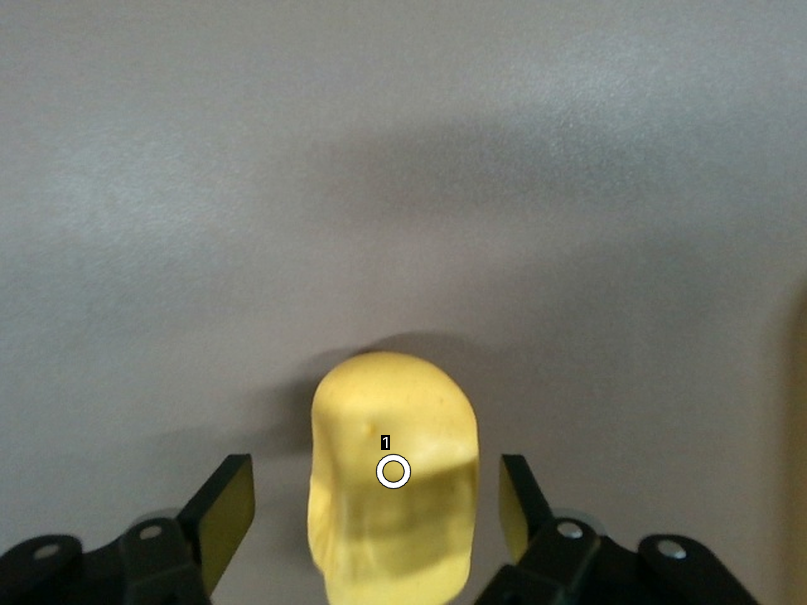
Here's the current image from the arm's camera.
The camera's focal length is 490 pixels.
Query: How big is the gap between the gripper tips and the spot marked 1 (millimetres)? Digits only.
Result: 34
